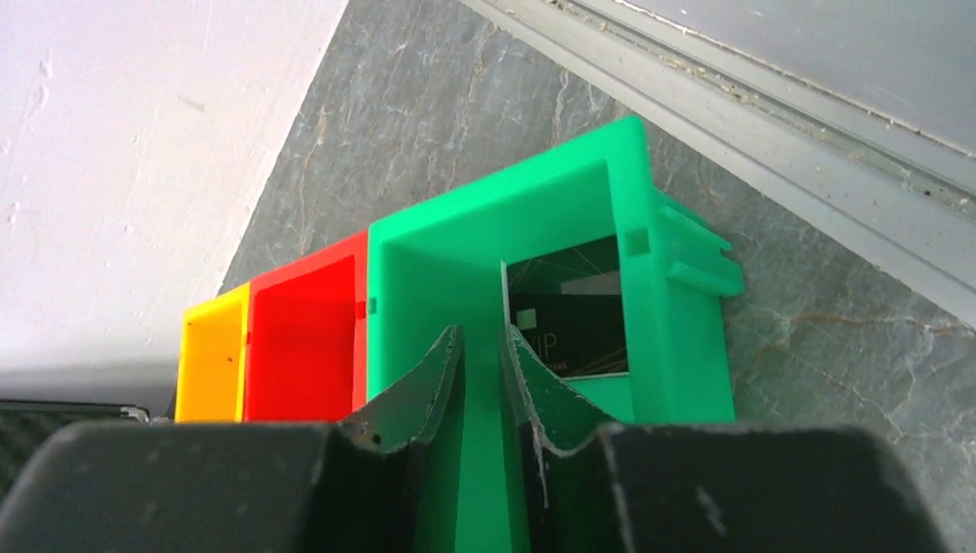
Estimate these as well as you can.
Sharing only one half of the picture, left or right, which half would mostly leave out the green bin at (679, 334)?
left
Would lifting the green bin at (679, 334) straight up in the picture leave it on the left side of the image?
no
